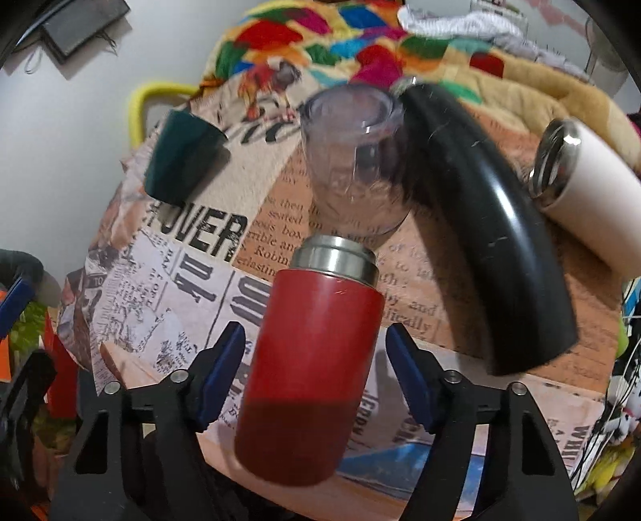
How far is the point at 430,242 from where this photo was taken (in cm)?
15.8

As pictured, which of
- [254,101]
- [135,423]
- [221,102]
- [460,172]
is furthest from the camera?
[221,102]

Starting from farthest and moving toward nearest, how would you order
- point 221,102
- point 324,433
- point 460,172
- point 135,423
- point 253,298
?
point 221,102 → point 253,298 → point 460,172 → point 324,433 → point 135,423

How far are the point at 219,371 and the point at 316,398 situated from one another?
0.131 ft

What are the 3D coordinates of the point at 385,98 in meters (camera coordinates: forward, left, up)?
(0.105, -0.038, 0.088)

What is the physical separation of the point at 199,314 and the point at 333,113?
175 mm

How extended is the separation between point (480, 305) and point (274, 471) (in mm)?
128

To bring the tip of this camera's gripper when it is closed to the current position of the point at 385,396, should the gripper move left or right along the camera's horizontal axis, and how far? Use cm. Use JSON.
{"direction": "right", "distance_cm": 4.4}

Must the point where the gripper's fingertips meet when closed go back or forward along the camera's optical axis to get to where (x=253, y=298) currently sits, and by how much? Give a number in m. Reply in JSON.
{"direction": "forward", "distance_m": 0.048}

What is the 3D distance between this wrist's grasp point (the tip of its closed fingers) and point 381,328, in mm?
47

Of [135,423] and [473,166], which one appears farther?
[473,166]

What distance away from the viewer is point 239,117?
0.406 meters

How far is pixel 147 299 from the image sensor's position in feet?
0.687

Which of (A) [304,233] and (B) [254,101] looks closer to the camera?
(A) [304,233]

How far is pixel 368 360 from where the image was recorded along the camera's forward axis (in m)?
0.106

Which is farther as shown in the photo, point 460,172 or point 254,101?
point 254,101

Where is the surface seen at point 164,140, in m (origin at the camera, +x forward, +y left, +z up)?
(0.186, 0.143, 0.121)

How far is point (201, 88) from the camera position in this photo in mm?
591

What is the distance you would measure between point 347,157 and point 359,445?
0.557ft

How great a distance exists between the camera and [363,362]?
4.05 inches

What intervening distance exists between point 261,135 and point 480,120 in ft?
1.061

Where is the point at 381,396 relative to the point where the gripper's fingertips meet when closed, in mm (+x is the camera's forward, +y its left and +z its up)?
(6, -41, -45)

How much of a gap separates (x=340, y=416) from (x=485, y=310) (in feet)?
0.285

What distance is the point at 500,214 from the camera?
0.094 meters

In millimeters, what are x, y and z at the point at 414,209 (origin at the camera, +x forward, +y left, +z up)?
(169, -75, 41)

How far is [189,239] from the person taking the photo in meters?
0.217

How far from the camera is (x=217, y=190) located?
0.751 feet
